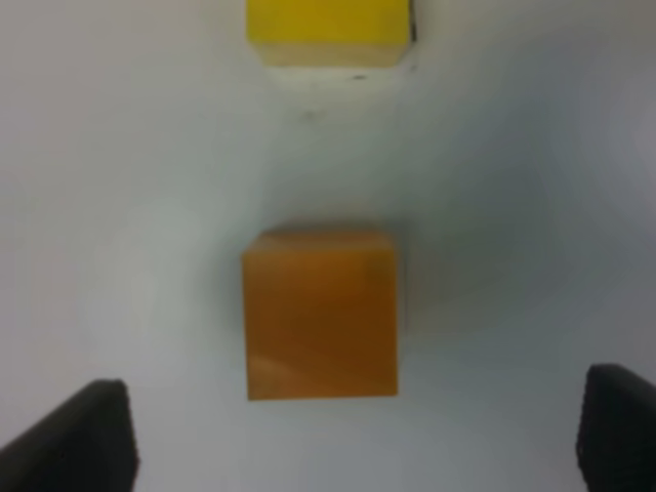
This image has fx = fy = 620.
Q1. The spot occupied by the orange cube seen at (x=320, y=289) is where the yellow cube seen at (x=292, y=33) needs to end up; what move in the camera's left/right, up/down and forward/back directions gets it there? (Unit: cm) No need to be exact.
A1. right by 1 cm, then down by 7 cm, then forward by 0 cm

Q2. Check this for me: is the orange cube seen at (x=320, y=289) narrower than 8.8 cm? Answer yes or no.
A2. yes

